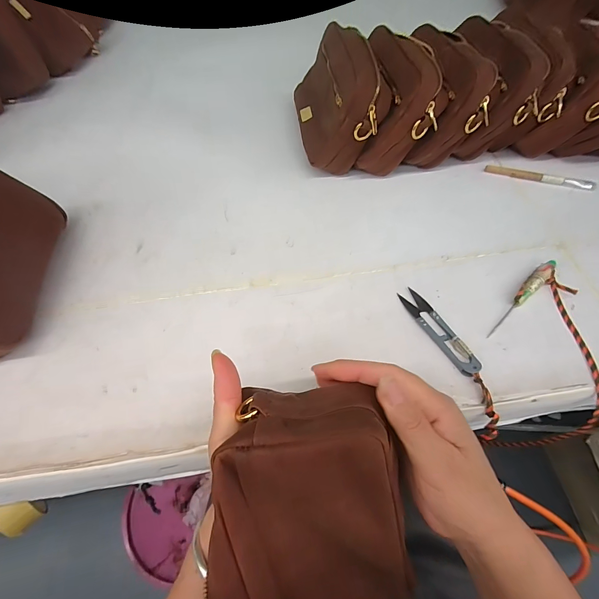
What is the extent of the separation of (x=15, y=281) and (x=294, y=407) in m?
0.302

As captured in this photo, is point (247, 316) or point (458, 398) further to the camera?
point (247, 316)

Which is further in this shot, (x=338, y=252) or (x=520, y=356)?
(x=338, y=252)

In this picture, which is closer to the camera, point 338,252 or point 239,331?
point 239,331

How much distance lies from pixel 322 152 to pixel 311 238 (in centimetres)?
11.8

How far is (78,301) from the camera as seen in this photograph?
0.367m

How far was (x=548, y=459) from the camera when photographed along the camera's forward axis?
3.116 ft

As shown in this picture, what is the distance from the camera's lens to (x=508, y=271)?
355mm

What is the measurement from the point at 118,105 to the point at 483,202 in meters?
0.619

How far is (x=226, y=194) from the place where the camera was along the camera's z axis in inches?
17.84

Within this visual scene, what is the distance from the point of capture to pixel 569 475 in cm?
87.5

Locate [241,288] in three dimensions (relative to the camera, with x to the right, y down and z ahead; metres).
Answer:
(-0.062, -0.011, 0.363)

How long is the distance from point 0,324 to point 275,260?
0.262 m

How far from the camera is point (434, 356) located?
31.1 cm

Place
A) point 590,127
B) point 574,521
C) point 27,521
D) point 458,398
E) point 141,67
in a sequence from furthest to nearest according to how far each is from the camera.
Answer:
point 574,521, point 141,67, point 27,521, point 590,127, point 458,398

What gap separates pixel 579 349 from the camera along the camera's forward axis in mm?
310

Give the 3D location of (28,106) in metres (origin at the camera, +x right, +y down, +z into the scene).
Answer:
(-0.492, -0.351, 0.615)

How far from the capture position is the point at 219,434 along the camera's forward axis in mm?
223

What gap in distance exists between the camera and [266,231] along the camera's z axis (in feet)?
1.338

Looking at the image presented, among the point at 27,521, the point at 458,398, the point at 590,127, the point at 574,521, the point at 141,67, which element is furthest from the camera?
the point at 574,521

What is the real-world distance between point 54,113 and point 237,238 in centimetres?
48.3

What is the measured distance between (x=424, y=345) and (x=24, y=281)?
392mm

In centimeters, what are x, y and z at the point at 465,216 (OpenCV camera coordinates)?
(20.8, -10.4, 42.4)
